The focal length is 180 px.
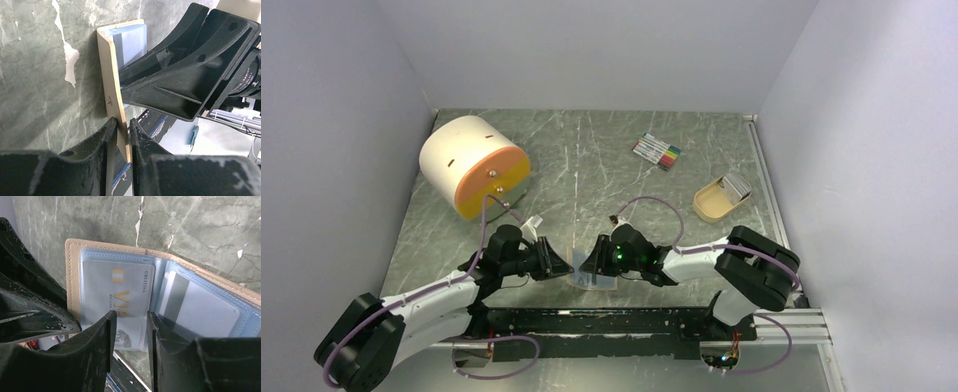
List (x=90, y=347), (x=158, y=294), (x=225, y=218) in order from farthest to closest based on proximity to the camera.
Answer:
(x=158, y=294) → (x=225, y=218) → (x=90, y=347)

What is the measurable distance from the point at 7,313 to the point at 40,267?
0.159 feet

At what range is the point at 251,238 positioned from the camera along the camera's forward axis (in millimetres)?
89

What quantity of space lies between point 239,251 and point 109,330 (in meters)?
0.090

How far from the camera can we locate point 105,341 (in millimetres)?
103

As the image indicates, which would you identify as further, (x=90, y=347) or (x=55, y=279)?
(x=55, y=279)

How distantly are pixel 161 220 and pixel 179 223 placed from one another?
0.055 feet

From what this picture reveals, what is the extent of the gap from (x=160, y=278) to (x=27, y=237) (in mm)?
456

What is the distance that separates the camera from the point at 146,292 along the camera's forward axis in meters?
0.140

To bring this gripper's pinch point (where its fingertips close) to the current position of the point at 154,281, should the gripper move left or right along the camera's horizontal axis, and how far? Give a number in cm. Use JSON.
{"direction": "right", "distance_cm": 1.8}

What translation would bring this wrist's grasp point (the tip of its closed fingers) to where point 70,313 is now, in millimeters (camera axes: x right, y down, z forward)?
(-52, -1, 4)

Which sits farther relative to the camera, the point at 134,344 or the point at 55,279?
the point at 55,279

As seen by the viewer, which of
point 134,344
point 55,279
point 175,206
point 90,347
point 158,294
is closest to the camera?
point 90,347

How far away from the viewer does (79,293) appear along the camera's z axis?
14.5 centimetres

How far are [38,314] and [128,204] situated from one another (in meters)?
0.121

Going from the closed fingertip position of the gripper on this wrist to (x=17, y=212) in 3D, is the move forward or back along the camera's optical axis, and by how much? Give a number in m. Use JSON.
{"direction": "forward", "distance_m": 0.320}

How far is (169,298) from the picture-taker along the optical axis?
0.134 meters

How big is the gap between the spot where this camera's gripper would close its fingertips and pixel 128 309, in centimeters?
0.5

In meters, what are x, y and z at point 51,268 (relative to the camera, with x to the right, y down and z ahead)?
(-0.162, -0.053, 0.368)

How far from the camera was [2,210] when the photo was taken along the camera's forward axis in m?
0.491

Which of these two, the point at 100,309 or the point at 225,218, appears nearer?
the point at 225,218

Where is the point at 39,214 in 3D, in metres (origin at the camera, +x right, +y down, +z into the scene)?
(-0.172, -0.150, 0.341)

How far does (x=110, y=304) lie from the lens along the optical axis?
148 mm

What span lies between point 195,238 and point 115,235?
0.292ft

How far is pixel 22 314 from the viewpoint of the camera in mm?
150

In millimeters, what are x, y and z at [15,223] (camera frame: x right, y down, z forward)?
(-333, -203, 523)

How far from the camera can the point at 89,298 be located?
0.146 m
